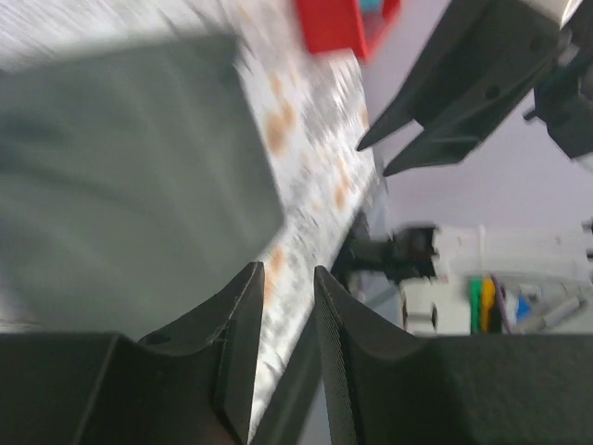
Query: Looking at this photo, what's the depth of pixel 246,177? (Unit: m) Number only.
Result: 0.363
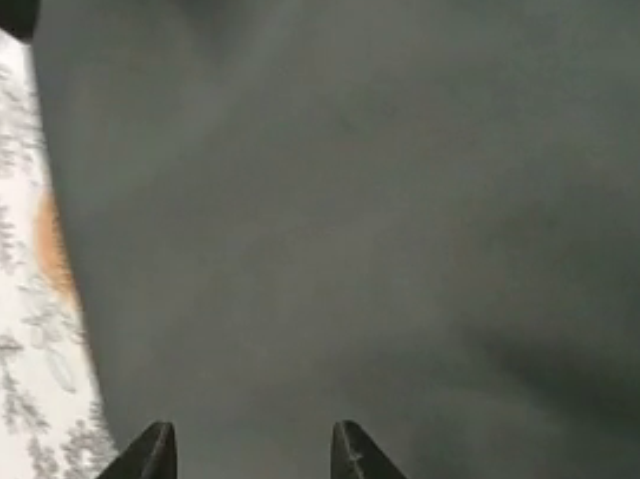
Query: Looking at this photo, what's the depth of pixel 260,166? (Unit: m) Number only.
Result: 0.239
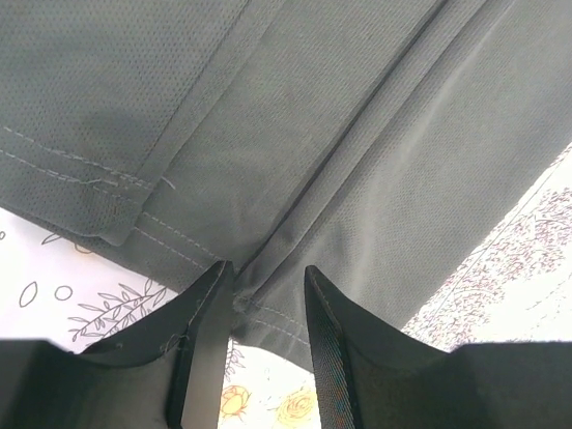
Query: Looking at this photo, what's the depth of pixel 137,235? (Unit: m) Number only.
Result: 0.141
